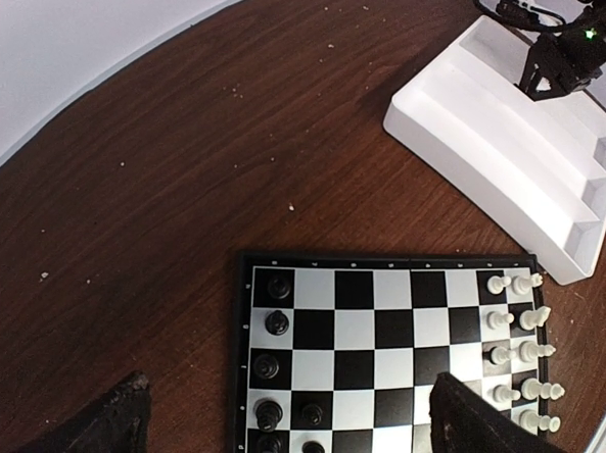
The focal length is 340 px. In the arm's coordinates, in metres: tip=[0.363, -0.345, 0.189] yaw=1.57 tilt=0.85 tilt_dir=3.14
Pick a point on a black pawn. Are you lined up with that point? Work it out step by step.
Black pawn: pixel (277, 324)
Going straight down, the gripper lands at: (289, 376)
Gap right in the image: about -0.009 m
Gap up in the image: about 0.040 m
Image right, in the arm's axes = (cos(yaw), sin(yaw)) = (cos(1.57), sin(1.57)) = (0.001, 1.000)
Image up, in the arm's axes = (-sin(yaw), cos(yaw)) = (-1.000, 0.001)
Move = gap right * image right + gap up * image up = -0.009 * (0.001, 1.000) + 0.040 * (-1.000, 0.001) = (-0.040, -0.009) m
New position = tip + move = (0.363, -0.345) + (-0.040, -0.009) = (0.323, -0.354) m
Length of the move = sqrt((-0.040)^2 + (-0.009)^2) = 0.041 m
Lined up (within 0.02 m)? 0.041 >= 0.02, so no
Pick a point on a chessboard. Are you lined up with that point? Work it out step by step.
Chessboard: pixel (345, 340)
Going straight down, the gripper lands at: (289, 376)
Gap right in the image: about 0.043 m
Gap up in the image: about 0.028 m
Image right, in the arm's axes = (cos(yaw), sin(yaw)) = (cos(1.57), sin(1.57)) = (0.001, 1.000)
Image up, in the arm's axes = (-sin(yaw), cos(yaw)) = (-1.000, 0.001)
Move = gap right * image right + gap up * image up = 0.043 * (0.001, 1.000) + 0.028 * (-1.000, 0.001) = (-0.028, 0.043) m
New position = tip + move = (0.363, -0.345) + (-0.028, 0.043) = (0.335, -0.302) m
Length of the move = sqrt((-0.028)^2 + 0.043^2) = 0.051 m
Lined up (within 0.02 m)? 0.051 >= 0.02, so no
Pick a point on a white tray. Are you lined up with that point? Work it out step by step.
White tray: pixel (527, 159)
Going straight down, the gripper lands at: (289, 376)
Gap right in the image: about 0.264 m
Gap up in the image: about 0.202 m
Image right, in the arm's axes = (cos(yaw), sin(yaw)) = (cos(1.57), sin(1.57)) = (0.001, 1.000)
Image up, in the arm's axes = (-sin(yaw), cos(yaw)) = (-1.000, 0.001)
Move = gap right * image right + gap up * image up = 0.264 * (0.001, 1.000) + 0.202 * (-1.000, 0.001) = (-0.202, 0.264) m
New position = tip + move = (0.363, -0.345) + (-0.202, 0.264) = (0.161, -0.081) m
Length of the move = sqrt((-0.202)^2 + 0.264^2) = 0.332 m
Lined up (within 0.02 m)? 0.332 >= 0.02, so no
